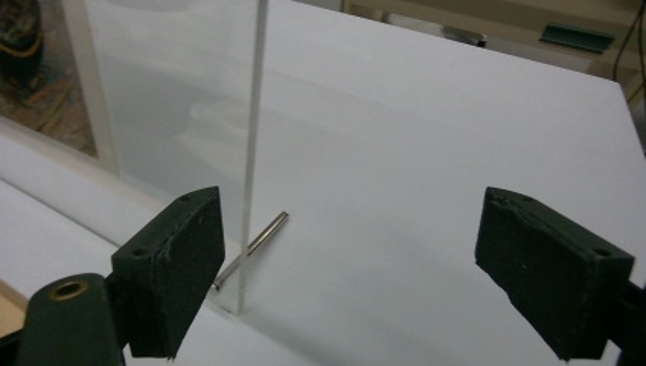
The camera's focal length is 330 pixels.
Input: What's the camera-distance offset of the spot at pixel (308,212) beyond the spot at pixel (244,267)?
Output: The gap is 33mm.
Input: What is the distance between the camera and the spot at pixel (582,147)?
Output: The spot at pixel (582,147) sits about 301mm away.
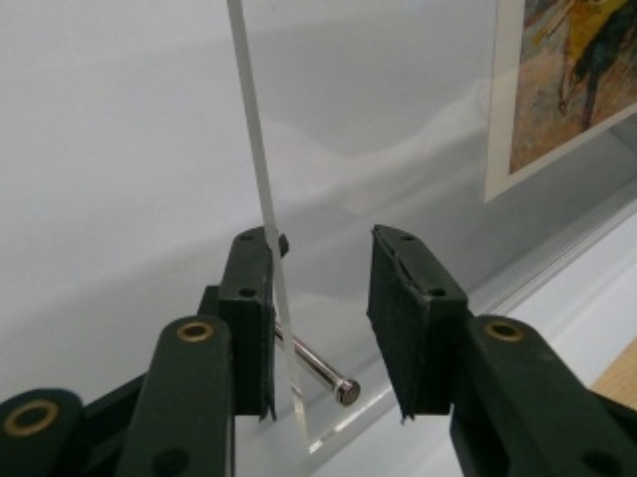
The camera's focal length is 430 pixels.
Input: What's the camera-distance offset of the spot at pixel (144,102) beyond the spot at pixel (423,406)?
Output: The gap is 133mm.
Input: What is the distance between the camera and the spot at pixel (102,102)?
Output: The spot at pixel (102,102) sits about 209mm away.
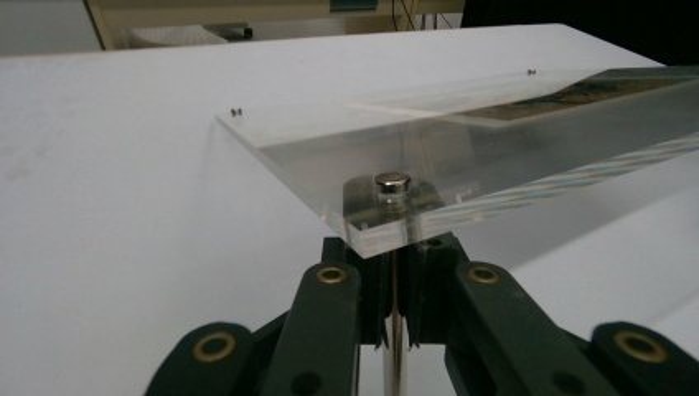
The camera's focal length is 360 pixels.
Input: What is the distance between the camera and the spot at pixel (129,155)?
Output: The spot at pixel (129,155) sits about 232mm away.
